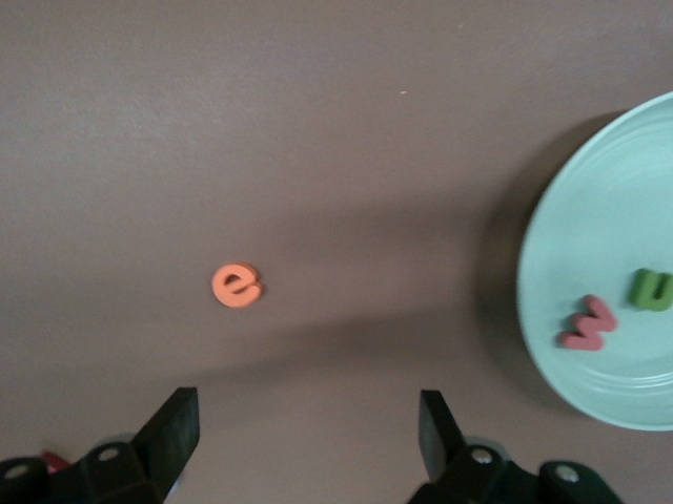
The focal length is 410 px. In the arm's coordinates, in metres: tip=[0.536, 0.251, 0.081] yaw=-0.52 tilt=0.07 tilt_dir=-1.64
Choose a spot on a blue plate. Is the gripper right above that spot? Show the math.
Blue plate: pixel (602, 223)
Going straight down, the gripper lands at: (315, 326)
Gap right in the picture: about 0.169 m
Gap up in the picture: about 0.062 m
Picture right, in the arm's axes = (cos(yaw), sin(yaw)) = (cos(-0.52), sin(-0.52)) = (0.868, -0.497)
Picture up, in the arm's axes = (-sin(yaw), cos(yaw)) = (0.497, 0.868)
Move = gap right * picture right + gap up * picture up = 0.169 * (0.868, -0.497) + 0.062 * (0.497, 0.868) = (0.178, -0.030) m
Goal = tip + move = (0.536, 0.251) + (0.178, -0.030) = (0.714, 0.221) m
Length of the move = sqrt(0.178^2 + (-0.030)^2) = 0.181 m
Lined up (within 0.02 m)? 0.181 >= 0.02, so no
